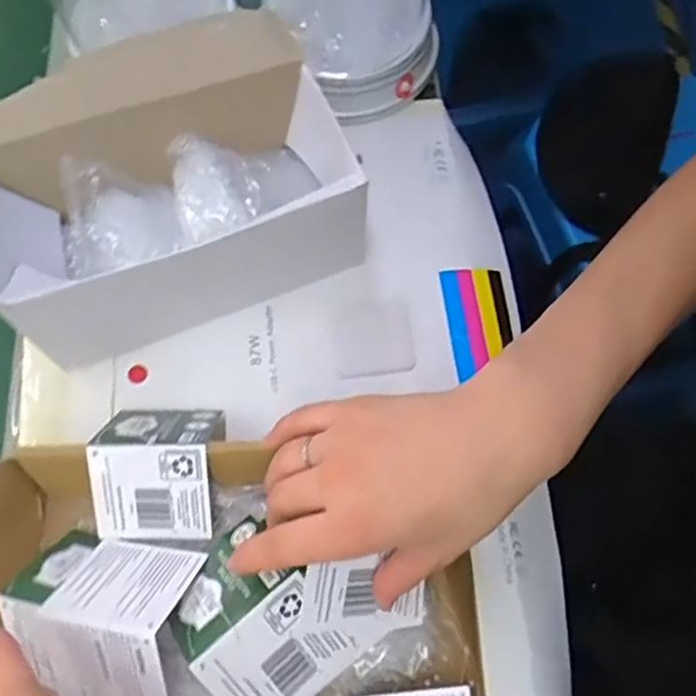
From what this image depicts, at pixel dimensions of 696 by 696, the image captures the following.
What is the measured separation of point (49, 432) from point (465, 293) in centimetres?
31.7

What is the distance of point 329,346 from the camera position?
0.458 m

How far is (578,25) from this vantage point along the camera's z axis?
100.2 cm

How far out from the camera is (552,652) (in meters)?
0.410

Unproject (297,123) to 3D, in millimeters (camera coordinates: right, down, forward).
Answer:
(-35, -158, 444)

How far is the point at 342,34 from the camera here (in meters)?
0.496

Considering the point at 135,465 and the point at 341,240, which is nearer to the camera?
the point at 135,465

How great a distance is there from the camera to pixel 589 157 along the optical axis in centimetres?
126.1

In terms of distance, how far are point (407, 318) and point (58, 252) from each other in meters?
0.251

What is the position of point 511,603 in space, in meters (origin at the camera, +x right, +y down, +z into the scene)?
(0.107, 0.167, 0.417)

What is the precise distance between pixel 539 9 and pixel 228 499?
3.131 ft

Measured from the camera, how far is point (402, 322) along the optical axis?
0.462 m

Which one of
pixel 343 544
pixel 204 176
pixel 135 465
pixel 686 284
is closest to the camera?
pixel 343 544

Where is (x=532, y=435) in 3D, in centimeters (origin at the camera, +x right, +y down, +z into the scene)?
(8.4, 4.0, 29.1)

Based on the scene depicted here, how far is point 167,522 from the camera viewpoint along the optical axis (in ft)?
1.261

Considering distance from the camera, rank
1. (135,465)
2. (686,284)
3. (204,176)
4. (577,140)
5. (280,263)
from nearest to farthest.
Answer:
(686,284)
(135,465)
(204,176)
(280,263)
(577,140)

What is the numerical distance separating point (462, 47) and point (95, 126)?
89.1 cm

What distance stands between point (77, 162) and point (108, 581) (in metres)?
0.256

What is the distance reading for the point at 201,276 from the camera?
0.469 meters

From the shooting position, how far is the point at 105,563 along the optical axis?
1.215 ft

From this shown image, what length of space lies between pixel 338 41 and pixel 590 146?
2.973ft

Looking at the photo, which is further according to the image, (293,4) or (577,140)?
(577,140)

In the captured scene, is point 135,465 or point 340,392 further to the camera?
point 340,392
